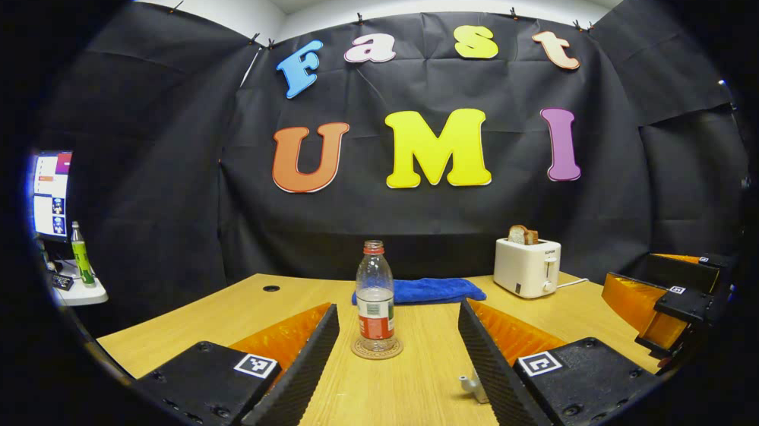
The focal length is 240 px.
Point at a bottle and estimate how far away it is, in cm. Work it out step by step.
Pixel: (375, 282)
Opposite edges: (356, 296), (393, 294)
Apparent size = sqrt((393 - 356)^2 + (296 - 294)^2) = 37 px
True size: about 5.2 cm
Distance from the camera = focal length * true size / apparent size = 240 * 5.2 / 37 = 33.7 cm
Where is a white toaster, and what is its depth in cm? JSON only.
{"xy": [527, 263], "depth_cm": 48.6}
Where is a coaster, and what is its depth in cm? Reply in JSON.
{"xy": [358, 350], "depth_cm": 31.9}
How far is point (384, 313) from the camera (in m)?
0.322
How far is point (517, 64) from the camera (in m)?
0.747
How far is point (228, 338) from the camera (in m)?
0.283
